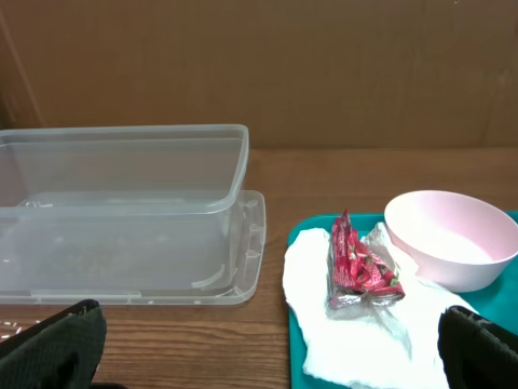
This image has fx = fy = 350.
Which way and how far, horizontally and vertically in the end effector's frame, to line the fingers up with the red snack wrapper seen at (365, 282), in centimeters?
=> right: 7.7 centimeters and down: 12.4 centimeters
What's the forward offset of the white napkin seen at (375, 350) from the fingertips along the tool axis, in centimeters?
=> 10.9 centimeters
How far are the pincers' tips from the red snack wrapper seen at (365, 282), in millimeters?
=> 219 millimeters
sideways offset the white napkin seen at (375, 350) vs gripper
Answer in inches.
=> right: 2.9 inches
